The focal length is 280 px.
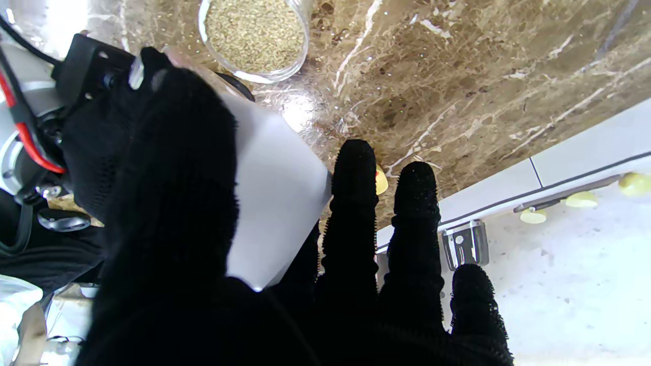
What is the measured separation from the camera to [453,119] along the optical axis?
428mm

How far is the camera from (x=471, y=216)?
663 mm

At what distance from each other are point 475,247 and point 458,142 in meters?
0.286

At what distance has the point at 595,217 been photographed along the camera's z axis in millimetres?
480

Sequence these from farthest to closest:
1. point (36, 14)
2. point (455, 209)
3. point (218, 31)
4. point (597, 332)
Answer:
point (455, 209) > point (597, 332) > point (36, 14) > point (218, 31)

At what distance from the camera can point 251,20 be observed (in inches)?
9.23

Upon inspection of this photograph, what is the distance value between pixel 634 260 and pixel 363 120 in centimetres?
47.3

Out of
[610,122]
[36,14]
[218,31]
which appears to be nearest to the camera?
[218,31]

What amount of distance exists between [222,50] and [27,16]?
0.236 metres

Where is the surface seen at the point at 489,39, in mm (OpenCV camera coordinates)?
(186, -172, 321)

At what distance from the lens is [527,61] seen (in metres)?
0.347

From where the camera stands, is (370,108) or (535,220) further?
(535,220)

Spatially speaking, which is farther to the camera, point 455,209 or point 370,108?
point 455,209

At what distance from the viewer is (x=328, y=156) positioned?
0.487 meters

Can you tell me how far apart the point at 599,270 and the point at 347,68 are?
1.701 feet

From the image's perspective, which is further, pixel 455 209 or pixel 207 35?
pixel 455 209

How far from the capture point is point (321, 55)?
1.078 ft

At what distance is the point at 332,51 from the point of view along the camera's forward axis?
1.069 feet

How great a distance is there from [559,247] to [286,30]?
0.584 metres

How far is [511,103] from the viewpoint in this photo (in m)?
0.405

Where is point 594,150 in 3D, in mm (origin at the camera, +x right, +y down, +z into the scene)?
(497, -68, 513)

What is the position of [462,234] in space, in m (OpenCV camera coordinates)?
(0.320, 0.112, 0.666)

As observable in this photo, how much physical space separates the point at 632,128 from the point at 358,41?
52.9cm
